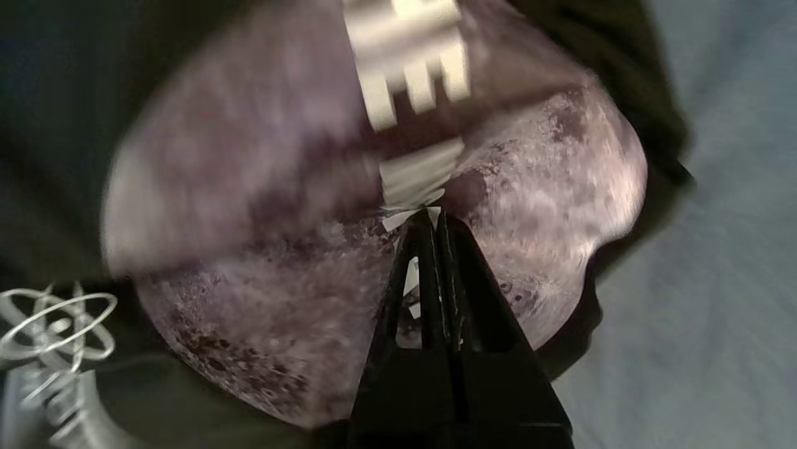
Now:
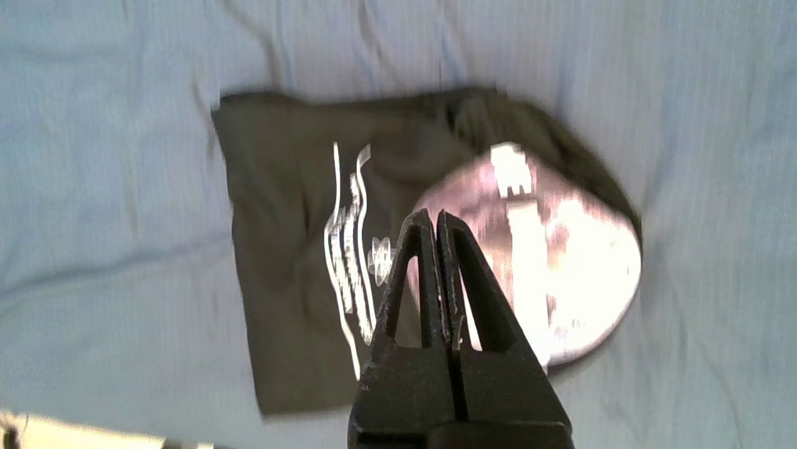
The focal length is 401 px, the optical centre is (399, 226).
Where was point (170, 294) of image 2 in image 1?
out of view
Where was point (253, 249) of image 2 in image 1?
out of view
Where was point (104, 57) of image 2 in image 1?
out of view
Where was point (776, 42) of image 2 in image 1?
out of view
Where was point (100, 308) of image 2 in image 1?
out of view
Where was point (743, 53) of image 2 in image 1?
out of view
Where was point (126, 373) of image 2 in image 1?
out of view
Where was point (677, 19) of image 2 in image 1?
out of view
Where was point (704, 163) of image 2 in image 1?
out of view
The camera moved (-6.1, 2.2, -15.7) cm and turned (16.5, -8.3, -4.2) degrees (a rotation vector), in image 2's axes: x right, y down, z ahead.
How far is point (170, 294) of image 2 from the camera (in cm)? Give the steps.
Match in image 1: out of view, so can't triangulate
Depth ≈ 33.8 cm
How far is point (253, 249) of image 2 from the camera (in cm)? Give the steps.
Match in image 1: out of view, so can't triangulate
Depth ≈ 28.7 cm
